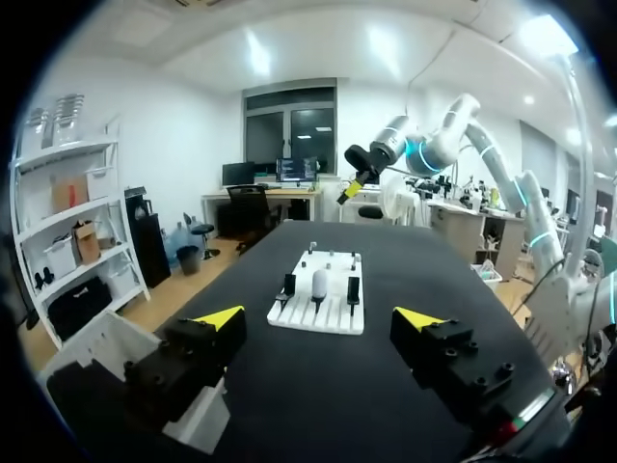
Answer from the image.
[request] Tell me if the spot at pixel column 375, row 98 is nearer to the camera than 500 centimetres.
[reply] Yes
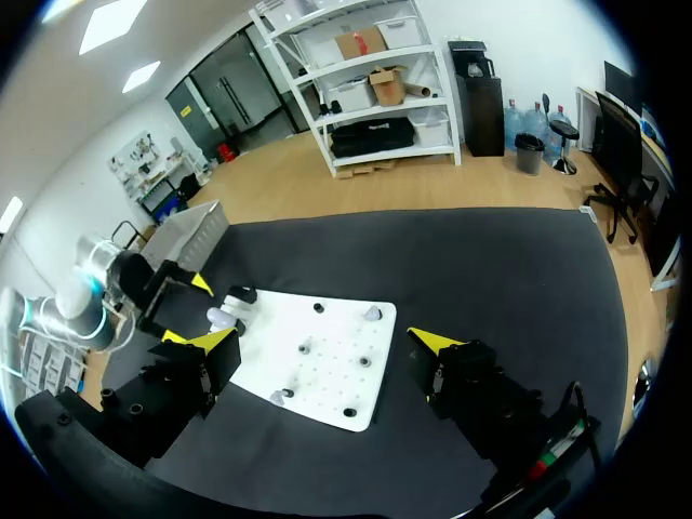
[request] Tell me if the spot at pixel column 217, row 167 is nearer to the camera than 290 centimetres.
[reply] No
